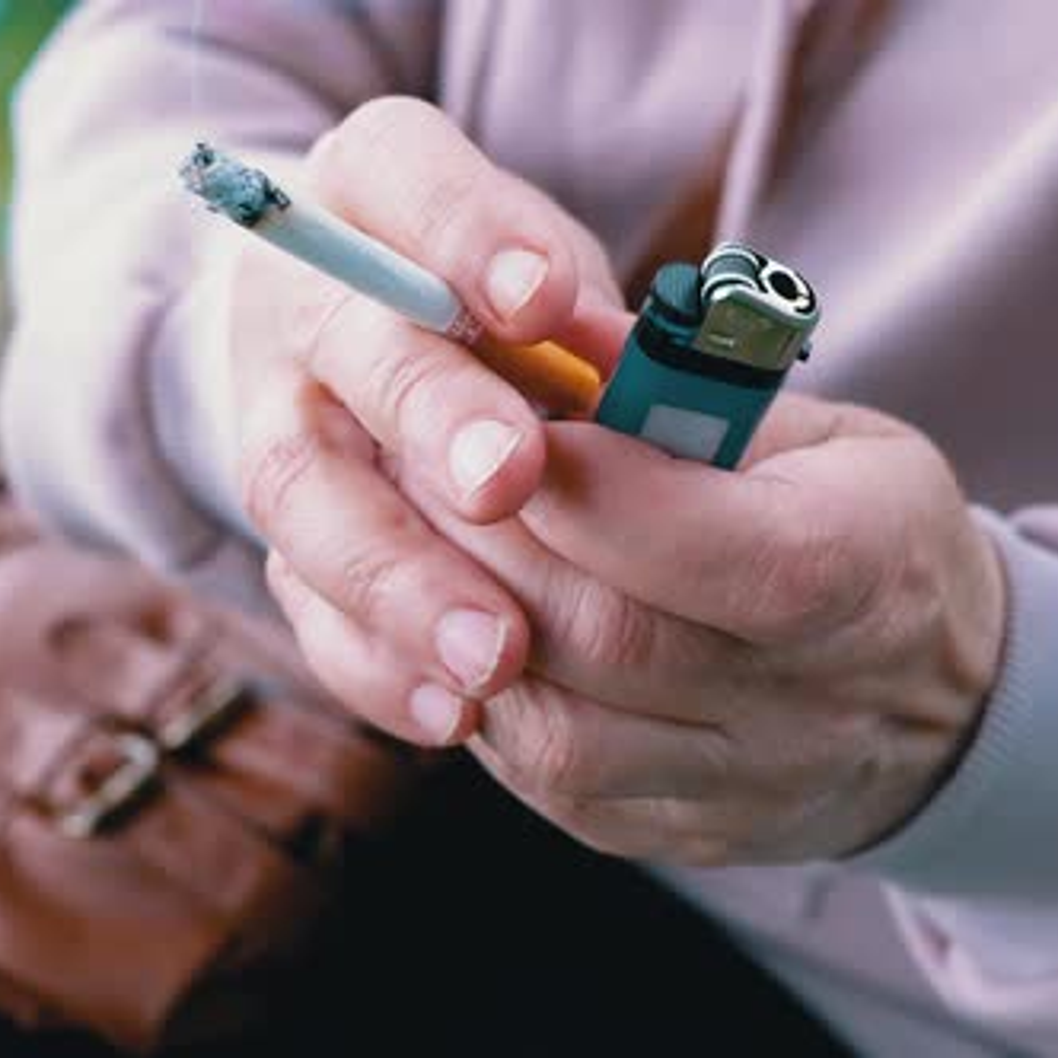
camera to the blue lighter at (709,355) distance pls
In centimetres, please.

39.2 cm

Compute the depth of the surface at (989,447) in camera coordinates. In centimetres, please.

56.1 cm

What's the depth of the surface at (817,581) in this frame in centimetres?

42.1 cm

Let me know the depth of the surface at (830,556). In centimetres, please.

42.1 cm

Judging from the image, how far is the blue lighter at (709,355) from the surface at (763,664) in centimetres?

7.4 cm

